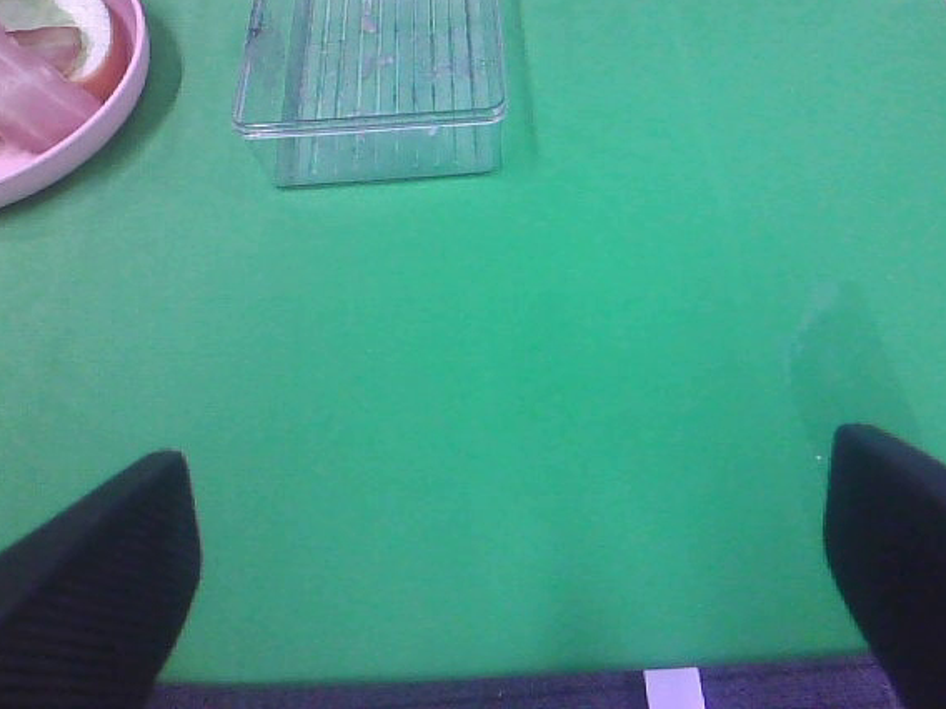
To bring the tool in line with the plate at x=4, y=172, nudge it left.
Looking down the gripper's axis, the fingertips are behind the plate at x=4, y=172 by 0.331 m.
